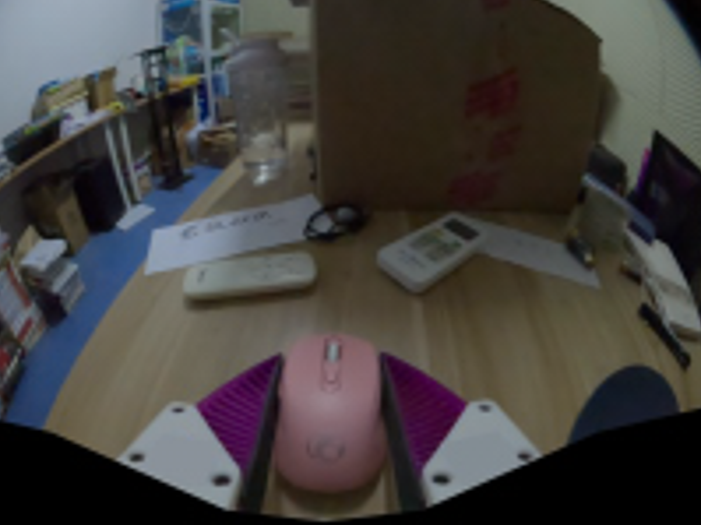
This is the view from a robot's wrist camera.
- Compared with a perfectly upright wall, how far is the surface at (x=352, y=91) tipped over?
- 0 degrees
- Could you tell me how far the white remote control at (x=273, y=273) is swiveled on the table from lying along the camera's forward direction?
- 74 degrees
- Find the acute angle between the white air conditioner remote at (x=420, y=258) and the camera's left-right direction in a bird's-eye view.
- 36 degrees
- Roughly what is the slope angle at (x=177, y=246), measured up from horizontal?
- 1 degree
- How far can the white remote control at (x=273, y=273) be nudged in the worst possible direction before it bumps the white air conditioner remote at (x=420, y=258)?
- 5.6 centimeters
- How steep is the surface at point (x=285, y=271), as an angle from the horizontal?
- 2 degrees
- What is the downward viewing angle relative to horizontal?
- 39 degrees
